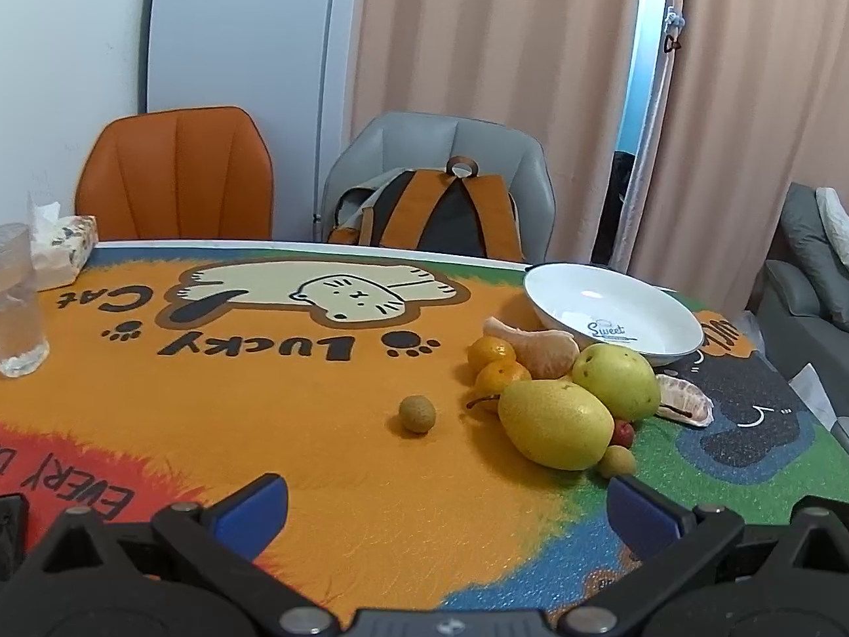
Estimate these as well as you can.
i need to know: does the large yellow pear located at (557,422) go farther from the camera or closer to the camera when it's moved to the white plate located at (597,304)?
farther
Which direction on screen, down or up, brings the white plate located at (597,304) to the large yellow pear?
down
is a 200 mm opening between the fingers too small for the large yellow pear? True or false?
False.
